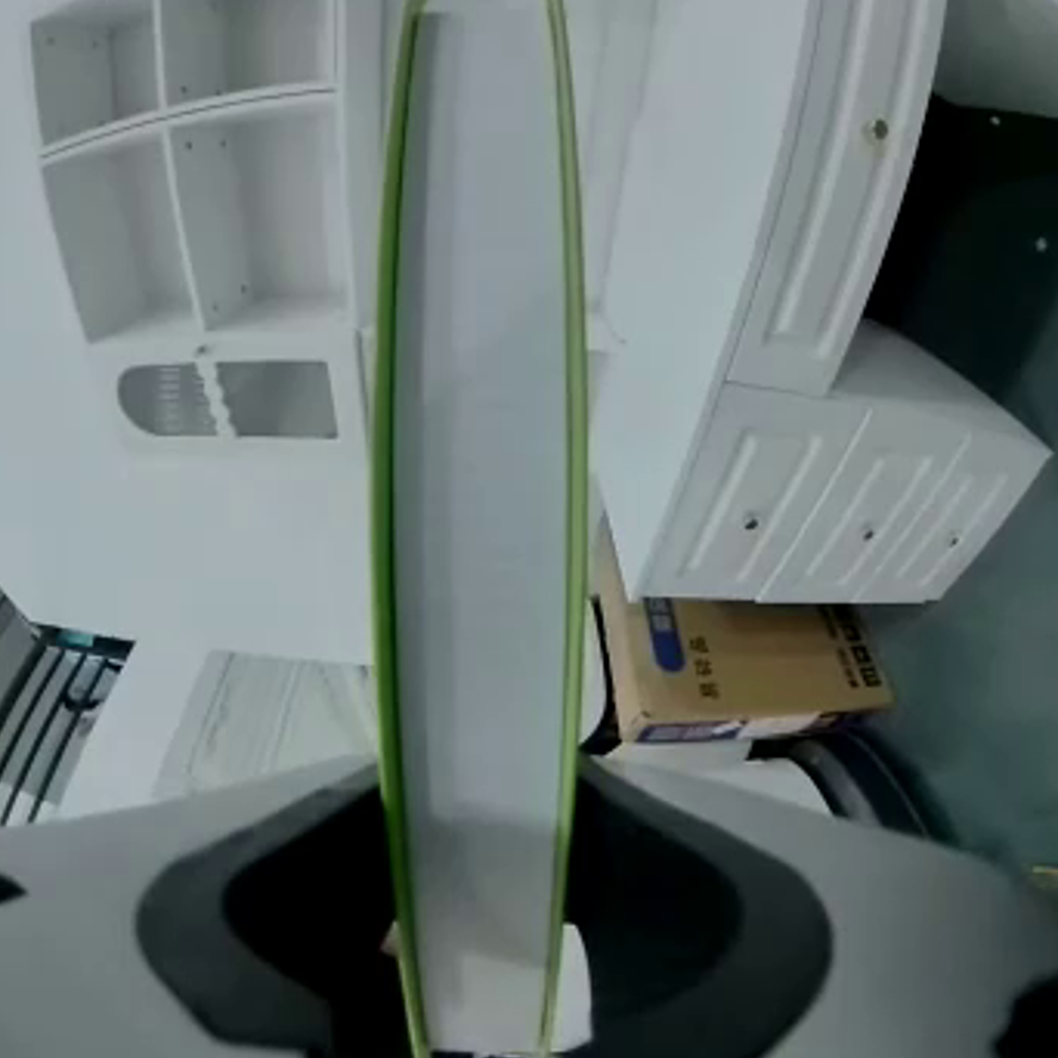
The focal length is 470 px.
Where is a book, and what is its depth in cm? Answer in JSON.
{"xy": [477, 416], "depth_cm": 8.7}
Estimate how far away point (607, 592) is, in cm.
118.7
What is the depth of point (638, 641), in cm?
99.1
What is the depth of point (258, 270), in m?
0.955
